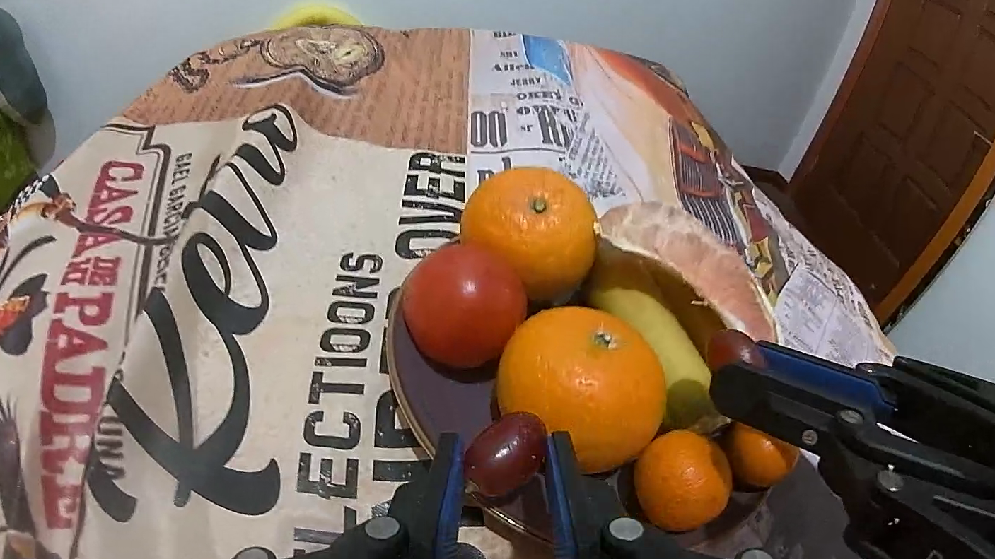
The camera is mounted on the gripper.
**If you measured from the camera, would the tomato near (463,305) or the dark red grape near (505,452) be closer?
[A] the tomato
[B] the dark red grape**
[B]

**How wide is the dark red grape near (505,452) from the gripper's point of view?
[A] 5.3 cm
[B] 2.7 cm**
[B]

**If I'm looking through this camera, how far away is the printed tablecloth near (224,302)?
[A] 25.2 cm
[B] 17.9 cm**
[B]

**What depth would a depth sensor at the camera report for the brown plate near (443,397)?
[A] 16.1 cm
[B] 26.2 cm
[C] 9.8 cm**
[A]

